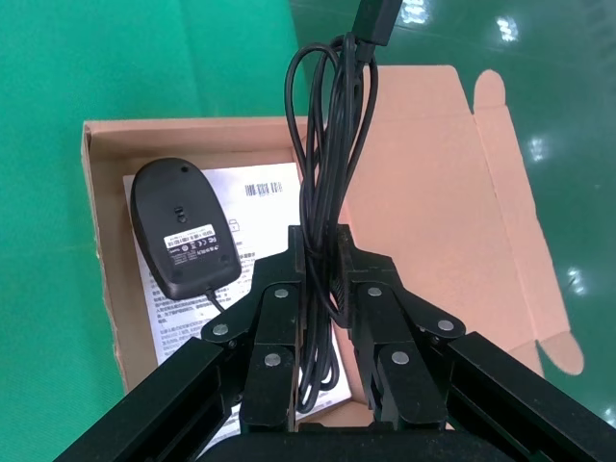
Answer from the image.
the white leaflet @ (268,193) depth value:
35.7 cm.
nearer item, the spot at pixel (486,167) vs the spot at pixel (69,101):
The spot at pixel (69,101).
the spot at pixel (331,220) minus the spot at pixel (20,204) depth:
-11.5 cm.
